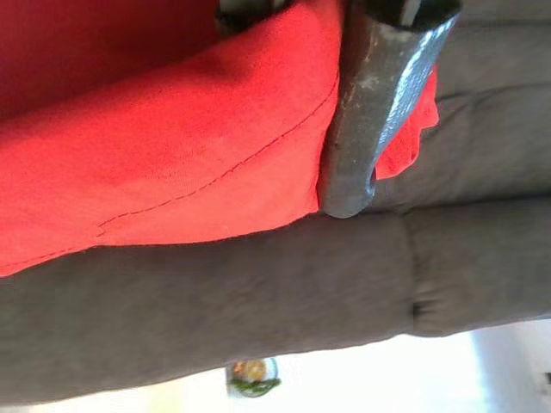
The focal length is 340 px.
What's the distance to the red cloth at (173,146) from the camera position?
1) 1.1 inches
2) 2.2 inches
3) 0.6 inches
2
i need the depth for pixel (168,377)
1) 12.1 inches
2) 5.0 inches
3) 18.8 inches
4) 7.8 inches
3
Which is farther away in this picture, pixel (454,158) or pixel (282,38)?
1) pixel (282,38)
2) pixel (454,158)
2
Give the depth of pixel (272,337) relative to the camera.
1) 19.2 inches
2) 30.9 inches
1
